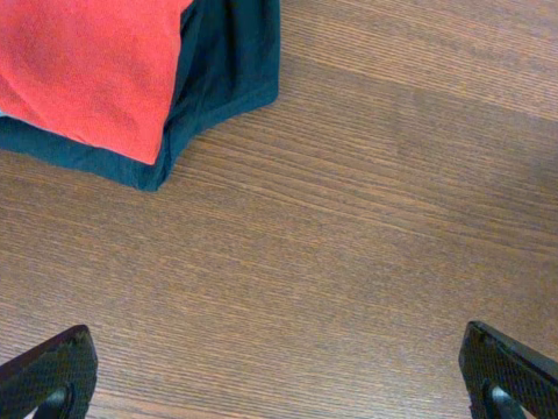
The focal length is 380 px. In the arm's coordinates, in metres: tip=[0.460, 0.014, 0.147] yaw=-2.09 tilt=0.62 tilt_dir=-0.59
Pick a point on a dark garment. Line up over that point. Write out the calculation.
Dark garment: pixel (229, 52)
Spot straight below the gripper: (267, 298)
Offset right in the picture: about -0.028 m
Offset up in the picture: about 0.161 m
Picture right, in the arm's axes = (cos(yaw), sin(yaw)) = (cos(-2.09), sin(-2.09)) = (-0.496, -0.868)
Picture up, in the arm's axes = (-sin(yaw), cos(yaw)) = (0.868, -0.496)
Move = offset right * picture right + offset up * picture up = -0.028 * (-0.496, -0.868) + 0.161 * (0.868, -0.496) = (0.154, -0.056) m
New position = tip + move = (0.460, 0.014) + (0.154, -0.056) = (0.614, -0.042) m
Length of the move = sqrt(0.154^2 + (-0.056)^2) = 0.164 m
Lined up to begin with (within 0.02 m)? 0.164 >= 0.02, so no
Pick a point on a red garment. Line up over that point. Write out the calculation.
Red garment: pixel (66, 62)
Spot straight below the gripper: (267, 298)
Offset right in the picture: about -0.089 m
Offset up in the picture: about 0.106 m
Picture right, in the arm's axes = (cos(yaw), sin(yaw)) = (cos(-2.09), sin(-2.09)) = (-0.496, -0.868)
Picture up, in the arm's axes = (-sin(yaw), cos(yaw)) = (0.868, -0.496)
Move = offset right * picture right + offset up * picture up = -0.089 * (-0.496, -0.868) + 0.106 * (0.868, -0.496) = (0.136, 0.025) m
New position = tip + move = (0.460, 0.014) + (0.136, 0.025) = (0.596, 0.039) m
Length of the move = sqrt(0.136^2 + 0.025^2) = 0.138 m
Lined up to begin with (within 0.02 m)? 0.138 >= 0.02, so no
